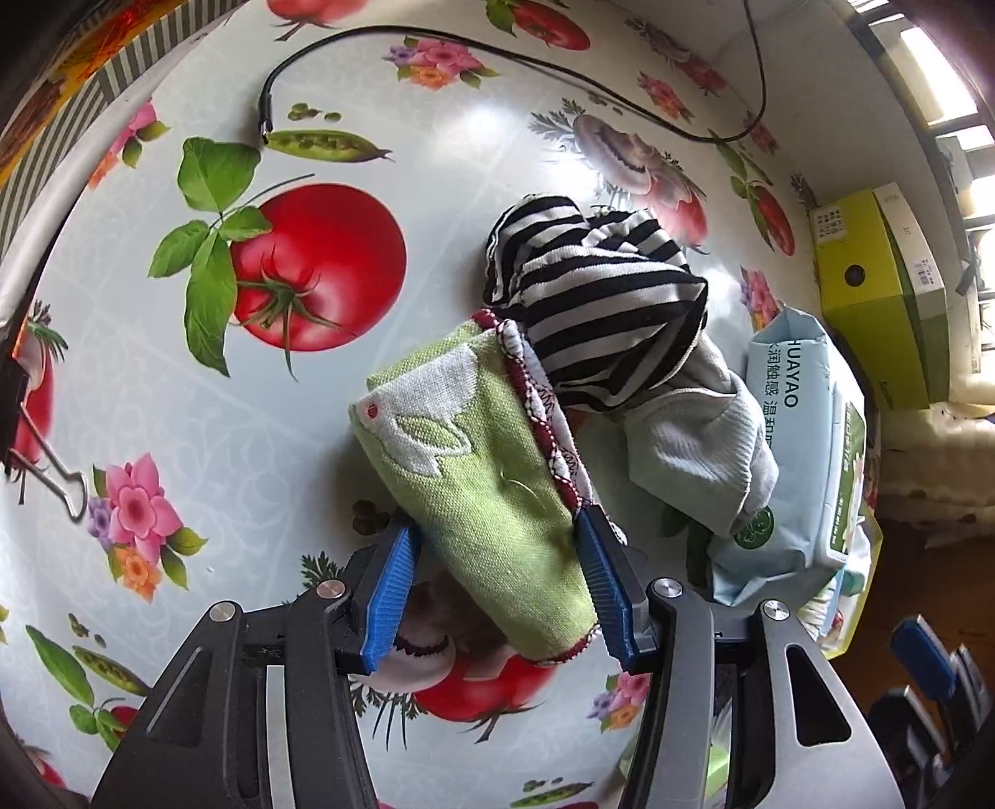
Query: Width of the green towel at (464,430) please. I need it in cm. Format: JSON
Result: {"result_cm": 4.9}
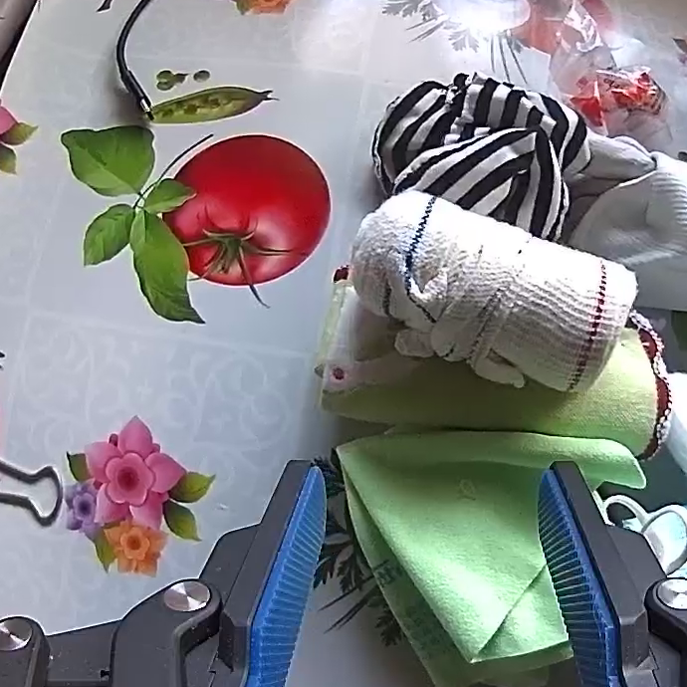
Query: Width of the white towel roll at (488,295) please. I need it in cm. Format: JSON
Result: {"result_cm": 4.0}
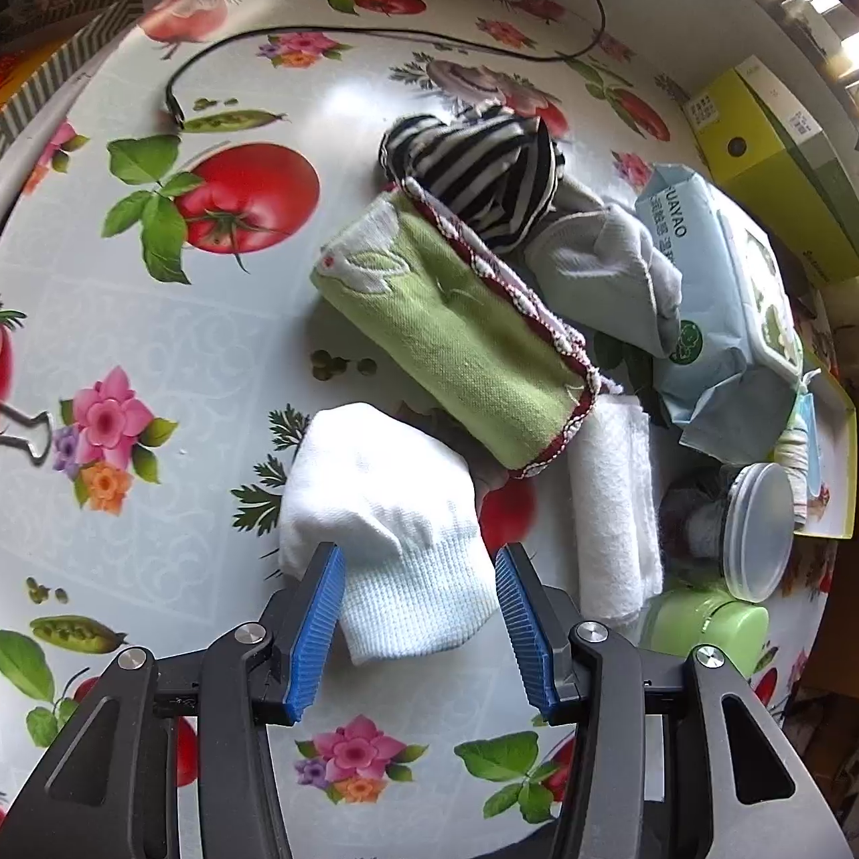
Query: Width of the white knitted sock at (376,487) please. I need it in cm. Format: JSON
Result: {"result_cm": 6.7}
